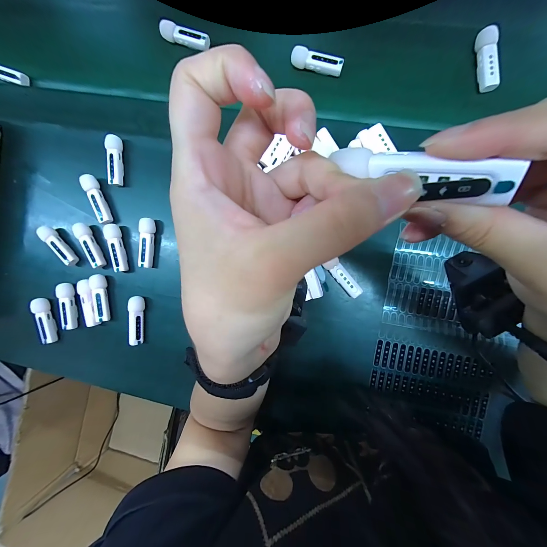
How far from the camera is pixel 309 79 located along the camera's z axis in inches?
11.60

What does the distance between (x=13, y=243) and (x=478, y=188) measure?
1.724 ft

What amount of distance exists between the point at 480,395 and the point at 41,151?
2.206ft

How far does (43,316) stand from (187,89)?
0.41 meters

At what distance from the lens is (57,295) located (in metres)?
0.32

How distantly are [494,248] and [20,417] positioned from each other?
732 mm

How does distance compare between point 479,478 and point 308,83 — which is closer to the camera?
point 479,478

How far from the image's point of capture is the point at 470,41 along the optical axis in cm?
26.8

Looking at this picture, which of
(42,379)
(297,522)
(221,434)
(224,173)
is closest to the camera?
(224,173)

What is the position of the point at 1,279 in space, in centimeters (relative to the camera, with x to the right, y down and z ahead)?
(-40.9, 0.9, 34.6)

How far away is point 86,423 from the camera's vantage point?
2.007 ft

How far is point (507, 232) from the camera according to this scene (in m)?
0.08

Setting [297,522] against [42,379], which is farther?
[42,379]

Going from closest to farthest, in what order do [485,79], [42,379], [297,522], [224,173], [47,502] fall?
[224,173], [297,522], [485,79], [42,379], [47,502]

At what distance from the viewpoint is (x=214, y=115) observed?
3.33 inches

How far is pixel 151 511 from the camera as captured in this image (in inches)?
6.58

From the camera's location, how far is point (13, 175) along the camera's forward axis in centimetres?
33.7

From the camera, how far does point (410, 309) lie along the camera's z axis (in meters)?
0.28

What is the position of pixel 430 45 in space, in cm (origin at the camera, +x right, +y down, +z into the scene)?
(18.2, -26.4, 26.7)

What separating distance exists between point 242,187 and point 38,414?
68.9 centimetres

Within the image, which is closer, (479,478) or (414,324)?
(479,478)

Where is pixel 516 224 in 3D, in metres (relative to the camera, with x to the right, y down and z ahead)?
(0.081, -0.016, 0.077)

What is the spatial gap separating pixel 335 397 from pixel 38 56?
0.96m
